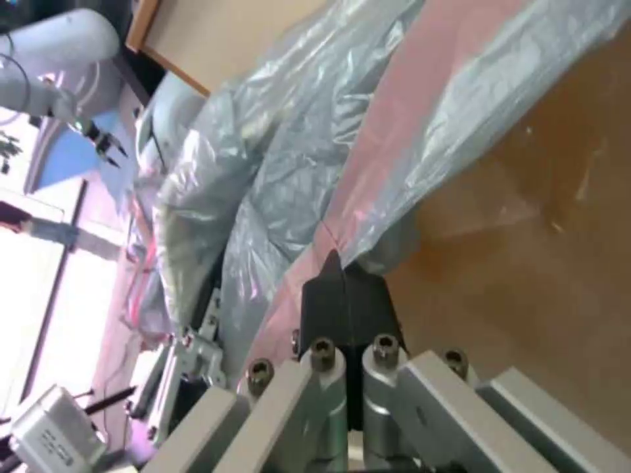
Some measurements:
Question: depth of pixel column 169, row 119
(A) 1254 mm
(B) 721 mm
Answer: A

Question: Quick one: depth of pixel column 248, row 56?
(A) 448 mm
(B) 650 mm
Answer: A

Question: How far away does pixel column 167, row 130 sit from the point where this was shot?
(A) 619 mm
(B) 1255 mm
(C) 305 mm
Answer: B

